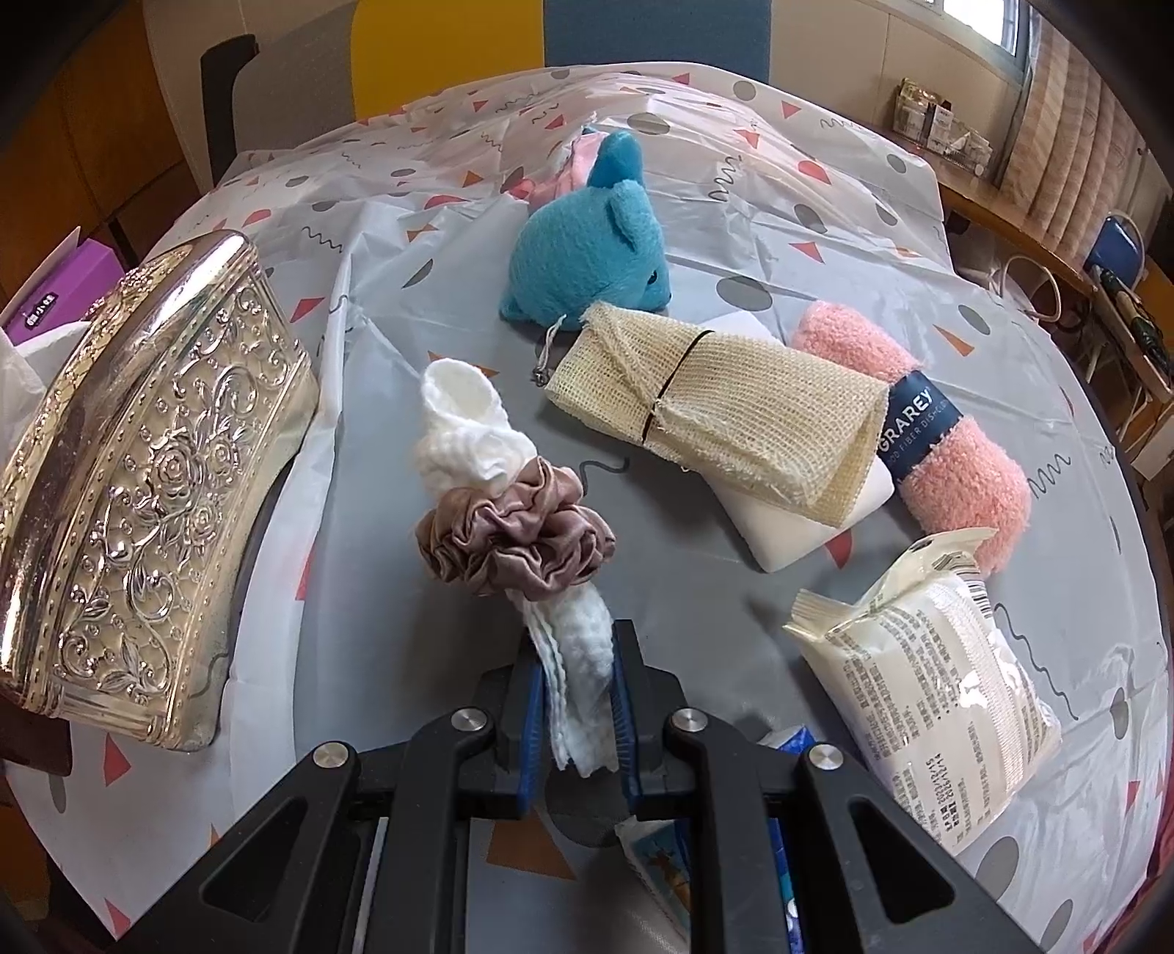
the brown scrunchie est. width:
24 mm
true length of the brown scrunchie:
42 mm
